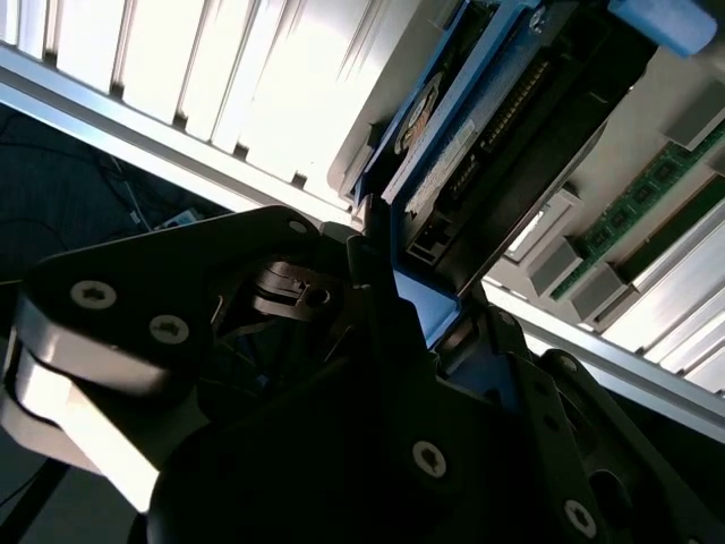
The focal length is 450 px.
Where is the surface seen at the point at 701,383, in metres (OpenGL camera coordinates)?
(0.263, -0.088, -0.342)

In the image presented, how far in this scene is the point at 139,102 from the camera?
0.27 meters

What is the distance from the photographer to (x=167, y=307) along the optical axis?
0.07 metres

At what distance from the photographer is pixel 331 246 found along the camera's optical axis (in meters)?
0.12

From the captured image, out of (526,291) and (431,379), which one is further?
(526,291)

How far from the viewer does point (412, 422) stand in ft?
0.22

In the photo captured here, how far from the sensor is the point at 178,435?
0.07 metres

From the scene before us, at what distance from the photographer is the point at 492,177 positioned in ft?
0.37

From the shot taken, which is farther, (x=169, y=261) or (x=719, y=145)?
(x=719, y=145)

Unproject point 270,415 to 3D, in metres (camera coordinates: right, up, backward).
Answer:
(-0.014, -0.022, -0.068)

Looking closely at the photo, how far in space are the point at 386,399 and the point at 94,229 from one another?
144.2 cm

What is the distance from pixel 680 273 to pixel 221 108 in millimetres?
312

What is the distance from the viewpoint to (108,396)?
0.07 m

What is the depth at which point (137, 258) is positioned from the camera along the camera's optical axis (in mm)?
79

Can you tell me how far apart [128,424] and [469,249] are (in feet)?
0.30

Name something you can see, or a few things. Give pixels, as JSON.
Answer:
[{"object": "disk", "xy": [454, 146]}]

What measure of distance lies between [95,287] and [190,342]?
1.7 cm

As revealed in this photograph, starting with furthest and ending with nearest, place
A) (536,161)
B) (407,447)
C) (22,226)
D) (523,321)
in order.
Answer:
(22,226)
(523,321)
(536,161)
(407,447)
